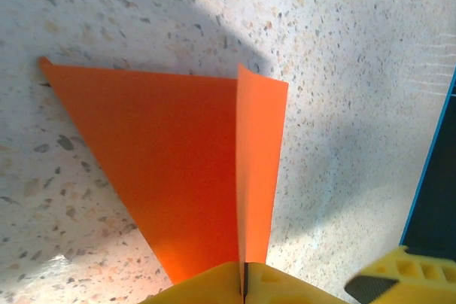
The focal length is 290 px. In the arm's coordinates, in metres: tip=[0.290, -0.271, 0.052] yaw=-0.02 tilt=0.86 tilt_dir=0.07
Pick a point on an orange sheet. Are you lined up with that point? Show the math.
Orange sheet: pixel (161, 135)
Going straight down, the gripper lands at: (180, 236)
Offset right in the picture ≈ -0.003 m
Offset up in the picture ≈ 0.041 m
Picture right, in the arm's axes = (cos(yaw), sin(yaw)) = (cos(-0.02), sin(-0.02)) = (1.000, -0.020)
Picture up, in the arm's axes = (-sin(yaw), cos(yaw)) = (0.020, 1.000)
Move = offset right × picture right + offset up × picture up = -0.003 × (1.000, -0.020) + 0.041 × (0.020, 1.000) = (-0.002, 0.041) m
Goal = tip + move = (0.290, -0.271) + (-0.002, 0.041) = (0.288, -0.230) m
Distance to move = √((-0.002)² + 0.041²) = 0.041 m
Lined up (within 0.02 m)? 0.041 ≥ 0.02, so no
